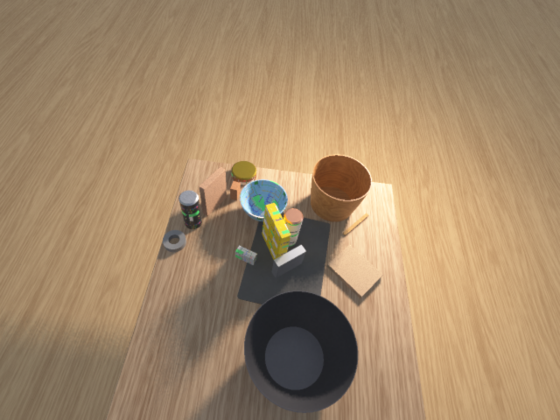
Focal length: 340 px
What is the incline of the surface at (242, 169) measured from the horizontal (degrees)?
0

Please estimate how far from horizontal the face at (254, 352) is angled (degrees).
63

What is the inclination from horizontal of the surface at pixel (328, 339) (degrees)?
59

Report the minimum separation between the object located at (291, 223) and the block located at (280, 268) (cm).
4

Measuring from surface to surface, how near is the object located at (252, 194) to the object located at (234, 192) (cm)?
3

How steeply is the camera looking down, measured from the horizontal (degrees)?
55

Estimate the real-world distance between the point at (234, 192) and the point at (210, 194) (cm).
10

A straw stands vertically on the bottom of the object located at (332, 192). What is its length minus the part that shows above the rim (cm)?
14

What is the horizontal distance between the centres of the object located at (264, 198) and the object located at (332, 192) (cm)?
24

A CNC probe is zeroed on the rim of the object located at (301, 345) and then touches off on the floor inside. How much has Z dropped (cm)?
12

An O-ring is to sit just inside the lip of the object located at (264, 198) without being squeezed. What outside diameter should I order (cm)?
14

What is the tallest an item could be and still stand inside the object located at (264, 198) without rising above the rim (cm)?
7

